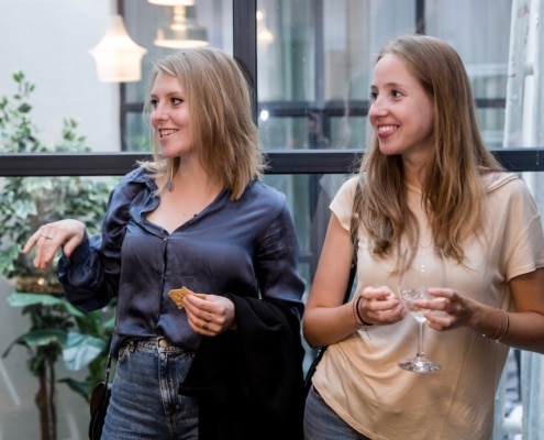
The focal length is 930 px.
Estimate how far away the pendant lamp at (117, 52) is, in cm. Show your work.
Endpoints: (117, 14), (117, 82)
Actual size ~ 20.9 cm
Apparent size = 82 - 14 = 68 px
Depth = focal length * actual size / apparent size = 930 * 20.9 / 68 = 285.8 cm
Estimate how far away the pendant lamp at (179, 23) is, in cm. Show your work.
Endpoints: (153, 40), (208, 40)
Actual size ~ 16.6 cm
Apparent size = 208 - 153 = 55 px
Depth = focal length * actual size / apparent size = 930 * 16.6 / 55 = 280.7 cm
